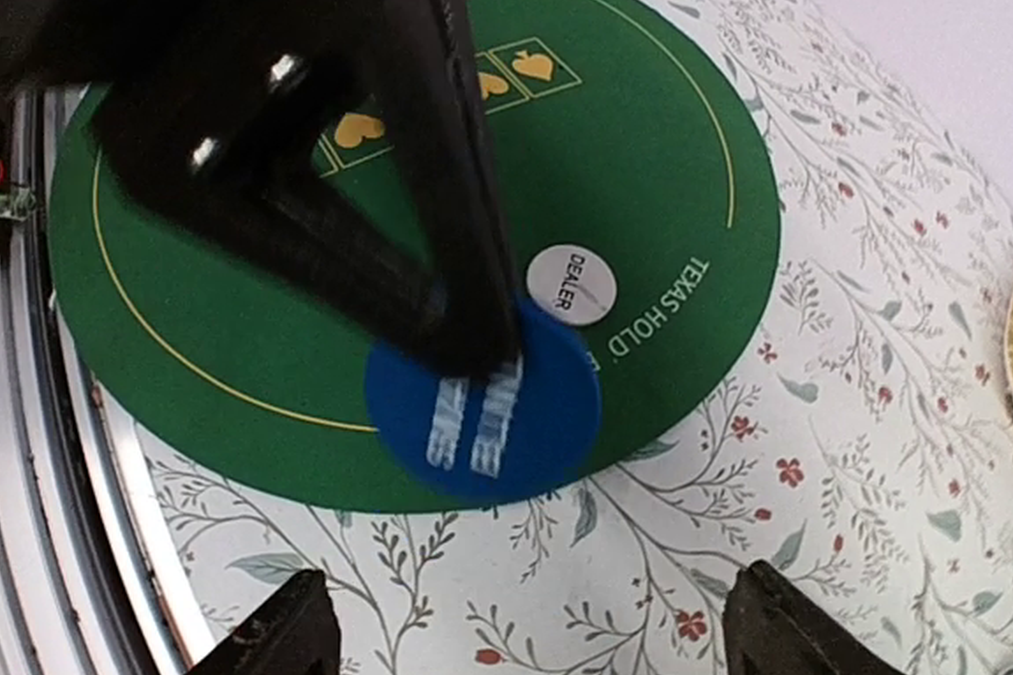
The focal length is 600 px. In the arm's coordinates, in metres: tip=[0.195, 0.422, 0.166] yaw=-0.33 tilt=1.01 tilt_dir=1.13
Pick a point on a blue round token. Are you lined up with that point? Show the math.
Blue round token: at (504, 439)
Spot straight below the gripper: (467, 618)
Offset right in the picture: about -0.004 m
Offset up in the picture: about 0.033 m
Picture right, in the arm's axes = (cos(yaw), sin(yaw)) = (cos(-0.33), sin(-0.33)) = (0.946, -0.324)
Picture up, in the arm's axes = (-sin(yaw), cos(yaw)) = (0.324, 0.946)
Move = offset right * picture right + offset up * picture up = -0.004 * (0.946, -0.324) + 0.033 * (0.324, 0.946) = (0.007, 0.033) m
Target = tip + move = (0.195, 0.422) + (0.007, 0.033) = (0.202, 0.455) m
Length of the move = sqrt(0.007^2 + 0.033^2) = 0.034 m
Lined up (within 0.02 m)? 0.034 >= 0.02, so no
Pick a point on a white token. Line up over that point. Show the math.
White token: at (569, 281)
Spot straight below the gripper: (467, 618)
Offset right in the picture: about 0.048 m
Offset up in the picture: about 0.165 m
Picture right, in the arm's axes = (cos(yaw), sin(yaw)) = (cos(-0.33), sin(-0.33)) = (0.946, -0.324)
Picture up, in the arm's axes = (-sin(yaw), cos(yaw)) = (0.324, 0.946)
Move = offset right * picture right + offset up * picture up = 0.048 * (0.946, -0.324) + 0.165 * (0.324, 0.946) = (0.099, 0.141) m
Target = tip + move = (0.195, 0.422) + (0.099, 0.141) = (0.294, 0.563) m
Length of the move = sqrt(0.099^2 + 0.141^2) = 0.172 m
Lined up already (within 0.02 m)? 0.172 >= 0.02, so no
